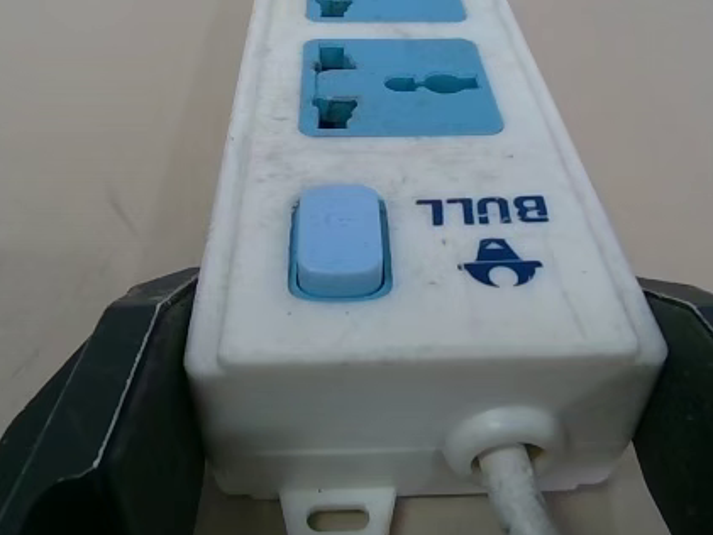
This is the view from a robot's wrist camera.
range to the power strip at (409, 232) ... 86 mm.
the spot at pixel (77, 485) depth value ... 59 mm.
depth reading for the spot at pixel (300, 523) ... 92 mm.
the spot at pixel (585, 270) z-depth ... 82 mm.
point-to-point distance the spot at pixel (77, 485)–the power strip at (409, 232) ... 47 mm.
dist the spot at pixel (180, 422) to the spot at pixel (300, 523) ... 27 mm.
